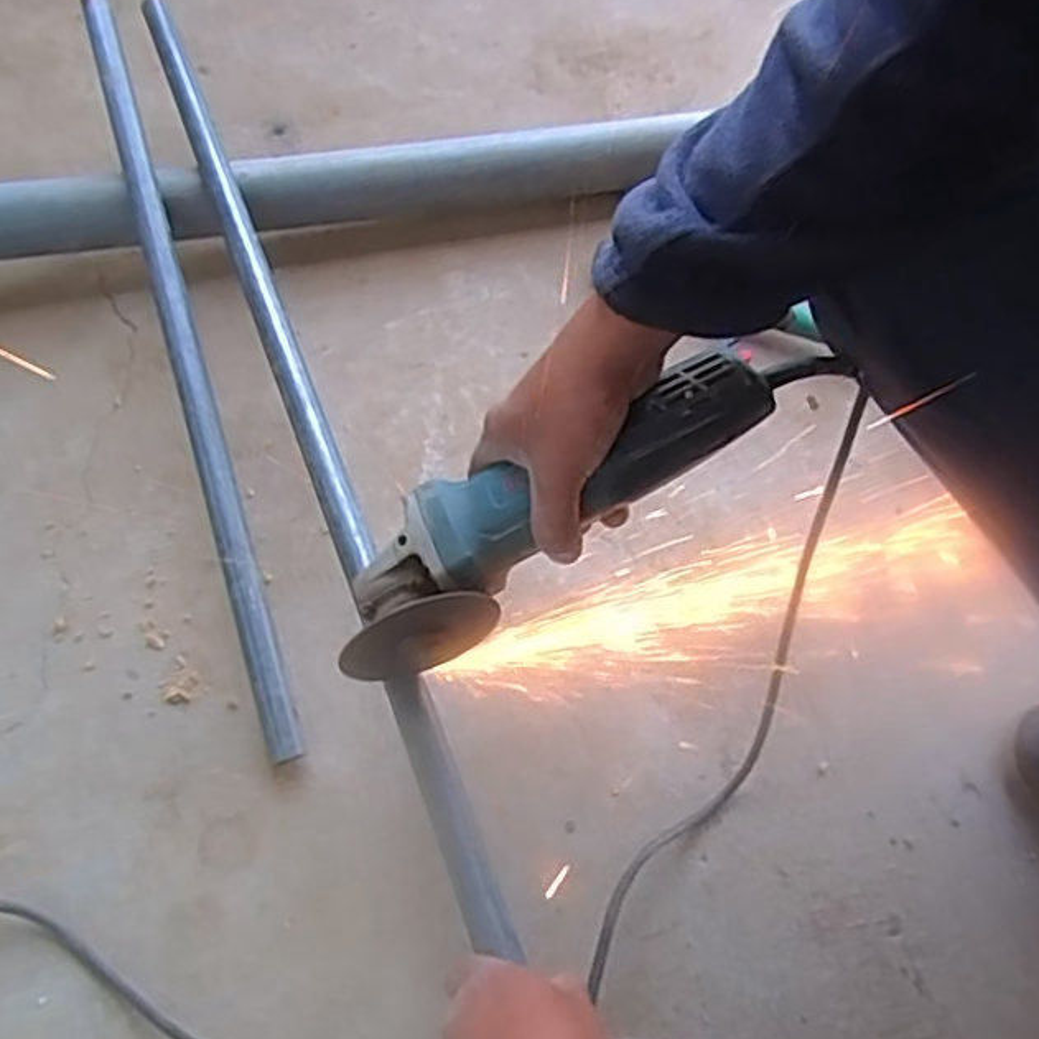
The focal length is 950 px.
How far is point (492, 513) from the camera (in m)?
0.514
